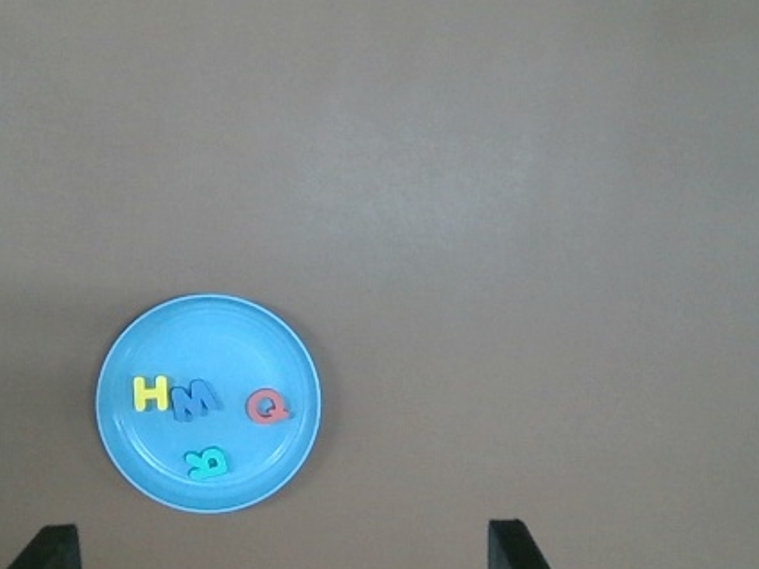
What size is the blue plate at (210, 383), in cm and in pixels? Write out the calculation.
Actual size ≈ 19.7 cm
Edges: (97, 404), (319, 404)
Apparent size = 319 - 97 = 222 px
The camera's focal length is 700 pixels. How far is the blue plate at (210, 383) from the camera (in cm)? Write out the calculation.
Distance from the camera = focal length * actual size / apparent size = 700 * 19.7 / 222 = 62.1 cm
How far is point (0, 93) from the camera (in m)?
0.607
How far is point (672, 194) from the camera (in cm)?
65.2
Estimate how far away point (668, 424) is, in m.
0.667
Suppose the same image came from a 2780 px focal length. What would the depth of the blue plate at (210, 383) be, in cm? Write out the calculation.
Distance from the camera = focal length * actual size / apparent size = 2780 * 19.7 / 222 = 246.7 cm
